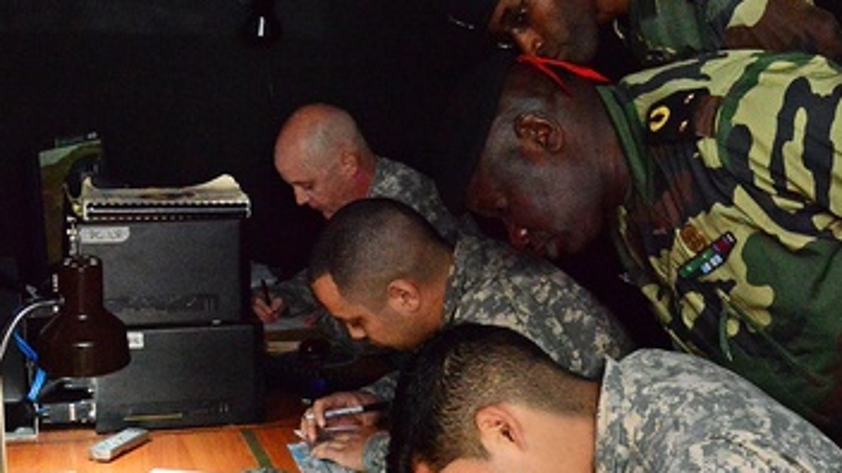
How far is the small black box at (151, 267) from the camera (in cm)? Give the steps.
Endpoints: (77, 246), (242, 245)
Physical span: about 34.9 cm
Span in pixels = sqrt((242 - 77)^2 + (246 - 245)^2) = 165 px
Focal length: about 1680 px
Distance from the camera = focal length * physical span / span in pixels = 1680 * 34.9 / 165 = 355.3 cm
